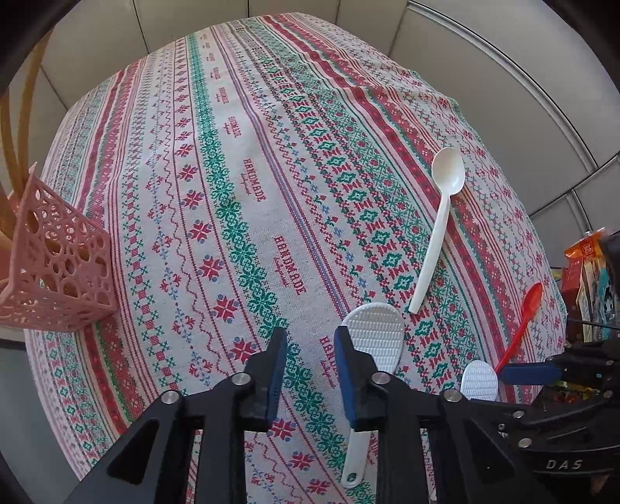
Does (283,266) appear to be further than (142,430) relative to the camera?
Yes

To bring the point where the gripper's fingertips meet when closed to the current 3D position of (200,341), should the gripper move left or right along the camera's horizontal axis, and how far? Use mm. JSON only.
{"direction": "left", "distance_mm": 71}

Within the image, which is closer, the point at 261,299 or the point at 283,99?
the point at 261,299

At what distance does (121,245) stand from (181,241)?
0.194ft

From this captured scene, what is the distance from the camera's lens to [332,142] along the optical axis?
0.183 m

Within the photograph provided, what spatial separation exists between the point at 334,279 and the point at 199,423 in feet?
0.383

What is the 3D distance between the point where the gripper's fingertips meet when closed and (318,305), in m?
0.025

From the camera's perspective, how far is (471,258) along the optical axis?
0.564 feet

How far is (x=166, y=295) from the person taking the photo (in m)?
0.141

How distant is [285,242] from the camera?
0.158 meters

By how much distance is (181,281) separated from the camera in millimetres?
144

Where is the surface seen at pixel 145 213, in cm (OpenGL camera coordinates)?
(-13.2, 4.7, -15.3)

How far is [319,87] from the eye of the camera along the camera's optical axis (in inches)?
8.33

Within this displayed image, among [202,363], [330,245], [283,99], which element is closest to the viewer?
[202,363]

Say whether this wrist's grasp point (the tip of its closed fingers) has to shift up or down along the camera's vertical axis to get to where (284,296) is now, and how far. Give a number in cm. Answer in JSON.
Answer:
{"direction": "up", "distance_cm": 2.0}

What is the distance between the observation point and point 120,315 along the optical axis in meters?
0.133

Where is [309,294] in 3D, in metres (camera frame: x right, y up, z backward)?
(-0.001, -0.014, -0.151)

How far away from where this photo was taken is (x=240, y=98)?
19.7 centimetres

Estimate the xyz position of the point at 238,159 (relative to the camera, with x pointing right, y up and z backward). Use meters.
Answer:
(-0.058, 0.090, -0.169)

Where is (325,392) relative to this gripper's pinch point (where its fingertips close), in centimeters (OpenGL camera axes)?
(0.9, -4.1, -0.7)

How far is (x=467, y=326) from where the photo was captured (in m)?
0.157

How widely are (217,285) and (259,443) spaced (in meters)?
0.109

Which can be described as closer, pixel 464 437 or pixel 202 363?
pixel 464 437

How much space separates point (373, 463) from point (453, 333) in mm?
114

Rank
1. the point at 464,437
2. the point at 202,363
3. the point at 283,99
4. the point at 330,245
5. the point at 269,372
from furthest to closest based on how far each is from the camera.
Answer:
1. the point at 283,99
2. the point at 330,245
3. the point at 202,363
4. the point at 269,372
5. the point at 464,437

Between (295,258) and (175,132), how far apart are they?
185 mm

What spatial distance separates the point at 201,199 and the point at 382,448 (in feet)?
0.594
